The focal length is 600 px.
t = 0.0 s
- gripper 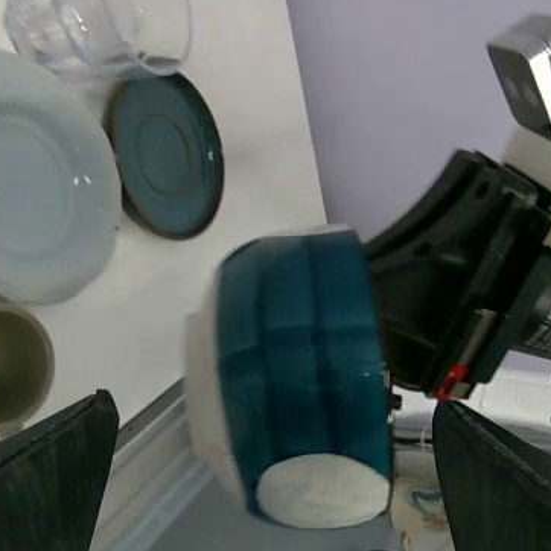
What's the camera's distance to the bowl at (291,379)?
7.0 inches
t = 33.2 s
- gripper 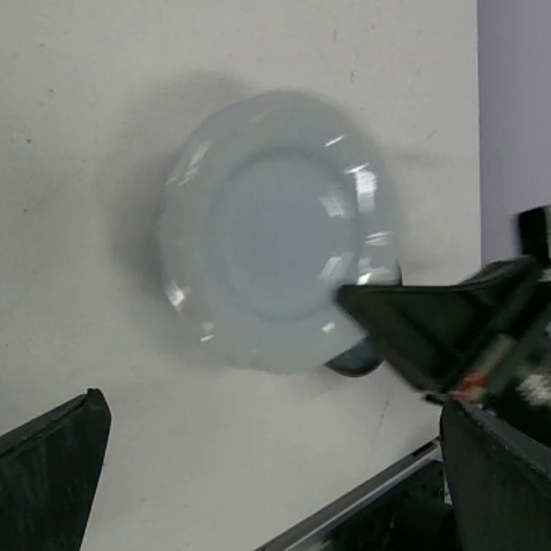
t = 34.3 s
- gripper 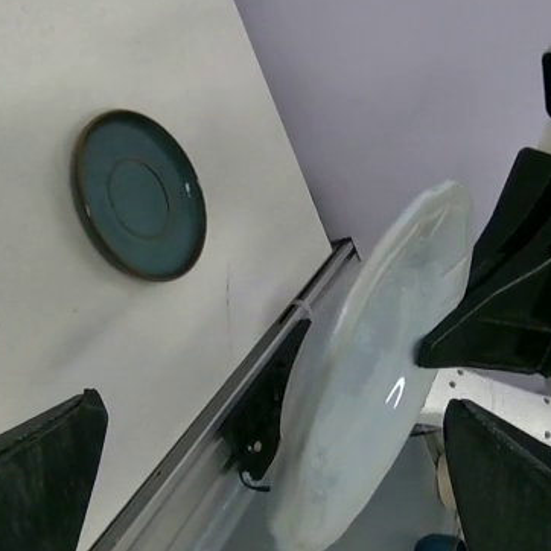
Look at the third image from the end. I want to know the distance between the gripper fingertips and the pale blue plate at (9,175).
11.7 inches
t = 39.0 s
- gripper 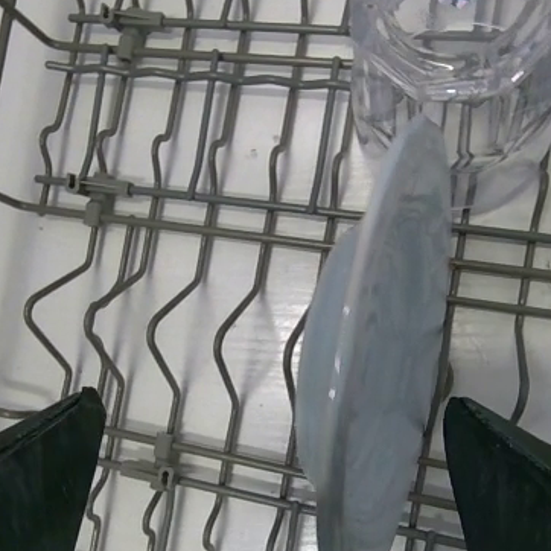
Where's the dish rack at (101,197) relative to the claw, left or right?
Left
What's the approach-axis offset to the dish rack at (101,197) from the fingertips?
6.3 inches
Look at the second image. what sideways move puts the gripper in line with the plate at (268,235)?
0.5 inches left
